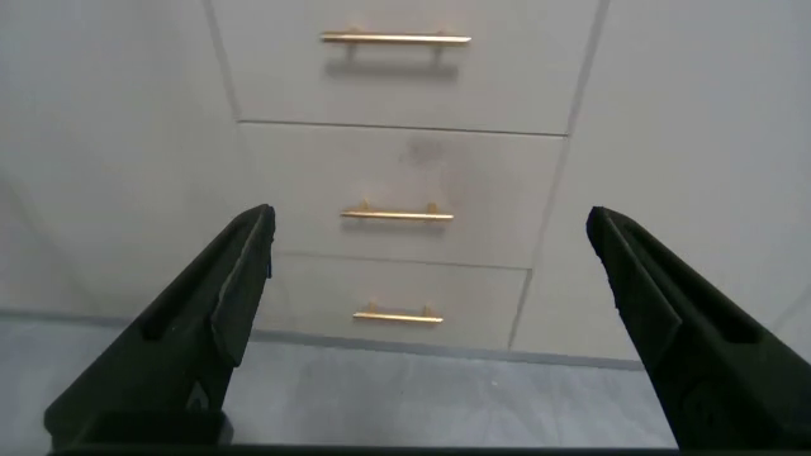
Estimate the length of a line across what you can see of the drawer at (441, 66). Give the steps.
Actual span ≈ 39.2 cm
Edge pixels: (228, 66), (579, 66)
Span in the image = 579 - 228 = 351 px
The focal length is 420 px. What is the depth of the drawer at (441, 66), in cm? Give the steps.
Depth = focal length · actual span / span in the image = 420 · 39.2 / 351 = 46.9 cm
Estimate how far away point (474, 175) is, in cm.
55.8
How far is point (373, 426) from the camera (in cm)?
72.1
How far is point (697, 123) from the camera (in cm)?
48.9
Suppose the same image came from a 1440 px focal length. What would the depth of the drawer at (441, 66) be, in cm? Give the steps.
Depth = focal length · actual span / span in the image = 1440 · 39.2 / 351 = 160.8 cm
